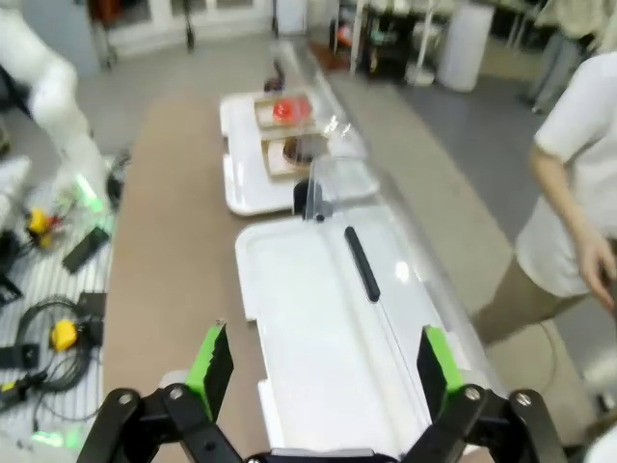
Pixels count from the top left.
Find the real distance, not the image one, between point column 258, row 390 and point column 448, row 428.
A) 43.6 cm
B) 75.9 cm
A) 43.6 cm
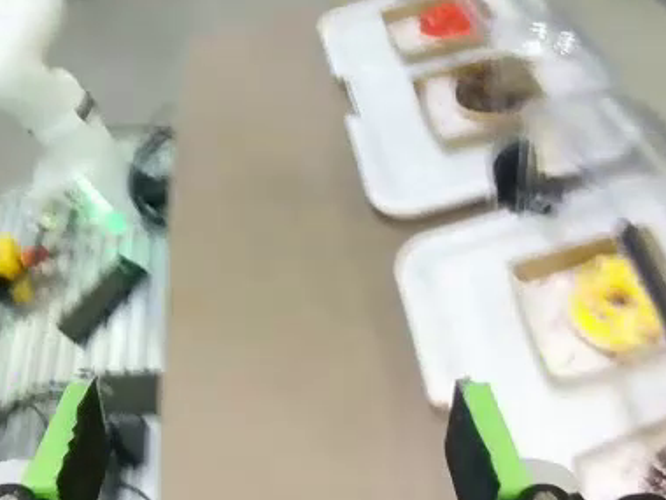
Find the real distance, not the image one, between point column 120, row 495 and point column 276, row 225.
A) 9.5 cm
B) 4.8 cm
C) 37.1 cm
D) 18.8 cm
C) 37.1 cm
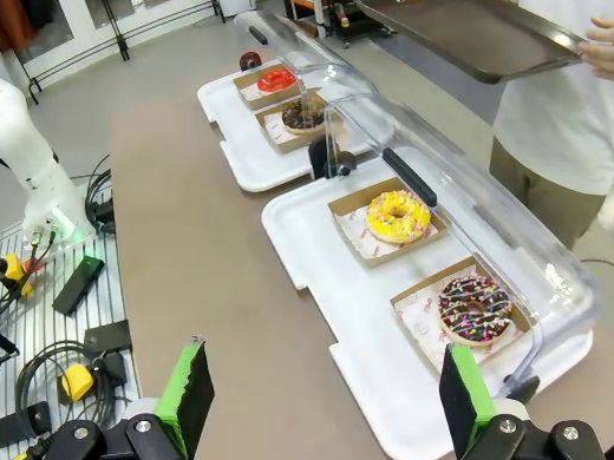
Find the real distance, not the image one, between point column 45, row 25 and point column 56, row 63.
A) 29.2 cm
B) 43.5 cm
B) 43.5 cm
